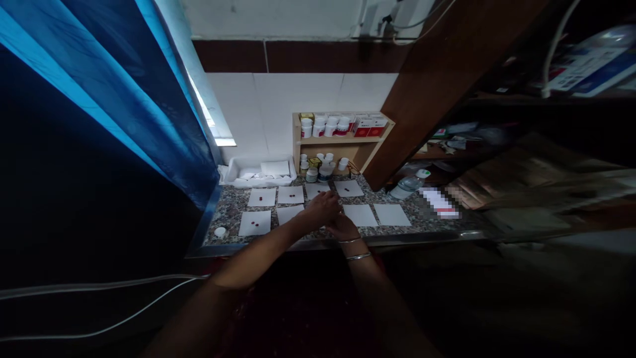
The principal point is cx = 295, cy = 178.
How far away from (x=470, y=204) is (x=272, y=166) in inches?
28.52

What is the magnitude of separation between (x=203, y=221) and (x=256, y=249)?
339 millimetres

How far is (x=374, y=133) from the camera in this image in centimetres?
51.1

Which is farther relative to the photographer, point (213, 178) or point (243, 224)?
point (213, 178)

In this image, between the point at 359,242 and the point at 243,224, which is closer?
the point at 359,242

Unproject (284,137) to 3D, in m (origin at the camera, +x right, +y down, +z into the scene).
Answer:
(-0.043, -0.211, 0.617)

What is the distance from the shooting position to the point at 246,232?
49.1cm

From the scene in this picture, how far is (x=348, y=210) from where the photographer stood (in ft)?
1.801

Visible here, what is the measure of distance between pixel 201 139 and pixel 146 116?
14.3 cm

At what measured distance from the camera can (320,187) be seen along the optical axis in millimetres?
633

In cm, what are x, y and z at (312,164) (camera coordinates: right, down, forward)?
(6.6, -7.2, 62.8)

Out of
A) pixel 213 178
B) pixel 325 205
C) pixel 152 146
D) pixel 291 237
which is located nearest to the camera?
pixel 291 237

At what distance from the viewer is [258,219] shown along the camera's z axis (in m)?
0.521

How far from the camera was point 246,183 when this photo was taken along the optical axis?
2.006 feet

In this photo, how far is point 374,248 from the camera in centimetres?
69.8

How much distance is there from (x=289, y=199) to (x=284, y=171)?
0.543 feet

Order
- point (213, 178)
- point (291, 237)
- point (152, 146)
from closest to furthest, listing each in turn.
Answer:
point (291, 237) → point (152, 146) → point (213, 178)

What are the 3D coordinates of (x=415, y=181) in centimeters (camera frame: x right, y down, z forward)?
(38.9, 1.8, 51.2)

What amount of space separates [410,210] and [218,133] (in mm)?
840

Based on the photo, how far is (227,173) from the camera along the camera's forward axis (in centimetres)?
60.6

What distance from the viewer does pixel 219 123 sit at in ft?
2.036

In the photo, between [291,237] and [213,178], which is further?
[213,178]

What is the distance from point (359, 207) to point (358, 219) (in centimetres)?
5.7
